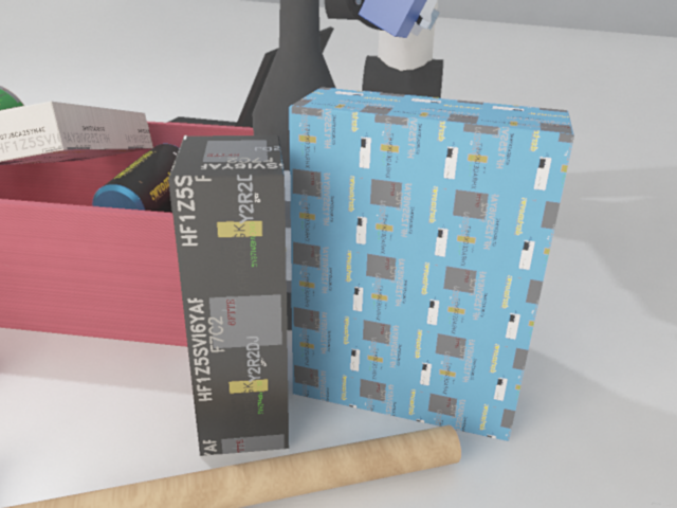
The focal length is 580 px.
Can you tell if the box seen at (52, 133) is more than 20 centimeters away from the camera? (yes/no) Yes.
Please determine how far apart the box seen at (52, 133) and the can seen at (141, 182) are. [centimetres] 10.7 centimeters.
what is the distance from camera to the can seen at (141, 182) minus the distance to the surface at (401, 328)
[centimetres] 18.1 centimeters.
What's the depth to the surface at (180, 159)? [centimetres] 32.8 centimeters.
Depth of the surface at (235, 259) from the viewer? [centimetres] 32.9 centimeters.
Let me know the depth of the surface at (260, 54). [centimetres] 191.3 centimeters.
